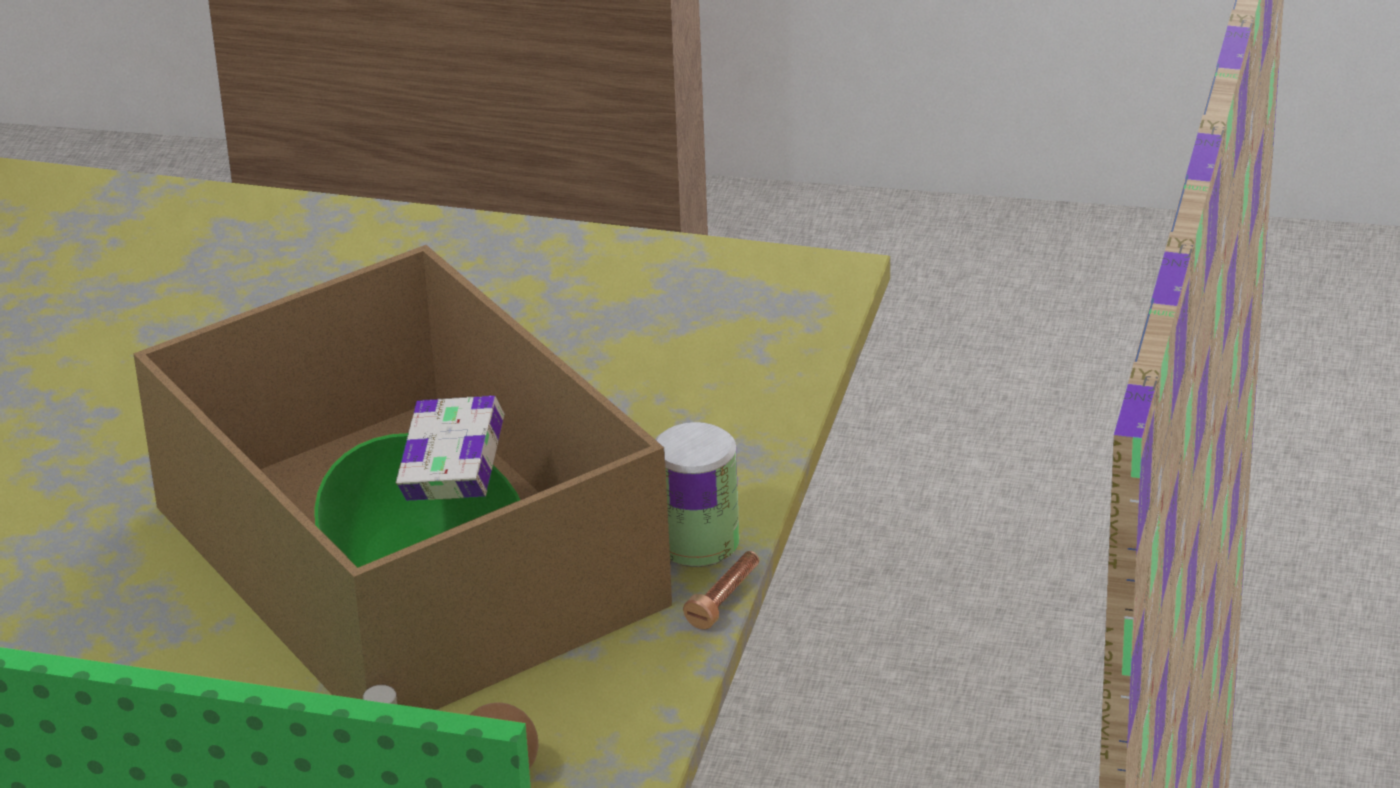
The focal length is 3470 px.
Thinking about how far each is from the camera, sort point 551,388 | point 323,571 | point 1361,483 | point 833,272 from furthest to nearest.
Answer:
point 1361,483 → point 833,272 → point 551,388 → point 323,571

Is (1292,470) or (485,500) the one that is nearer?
(485,500)

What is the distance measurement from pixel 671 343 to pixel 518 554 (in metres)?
0.521

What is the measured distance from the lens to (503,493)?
305.8 centimetres

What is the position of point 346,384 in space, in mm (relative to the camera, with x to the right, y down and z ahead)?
(-328, -9, 3221)

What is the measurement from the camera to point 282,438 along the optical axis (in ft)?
10.524

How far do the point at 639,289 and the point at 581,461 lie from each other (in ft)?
1.369

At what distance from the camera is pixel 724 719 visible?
171.43 inches

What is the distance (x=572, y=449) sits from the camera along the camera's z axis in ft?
10.075

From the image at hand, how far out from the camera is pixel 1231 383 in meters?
3.156

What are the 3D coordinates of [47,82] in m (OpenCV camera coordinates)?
(-1.049, -0.501, 5.584)

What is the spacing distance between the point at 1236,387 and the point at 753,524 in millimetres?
476

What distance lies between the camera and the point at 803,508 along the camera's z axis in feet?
15.460

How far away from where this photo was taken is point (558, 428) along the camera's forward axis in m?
3.081

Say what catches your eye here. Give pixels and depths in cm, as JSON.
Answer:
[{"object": "bolt", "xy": [709, 603], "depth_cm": 298.4}, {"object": "can", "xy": [701, 493], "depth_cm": 302.1}]

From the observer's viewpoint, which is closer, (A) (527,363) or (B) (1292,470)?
(A) (527,363)

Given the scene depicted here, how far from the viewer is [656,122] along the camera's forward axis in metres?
4.773

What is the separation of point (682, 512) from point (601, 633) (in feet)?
0.429
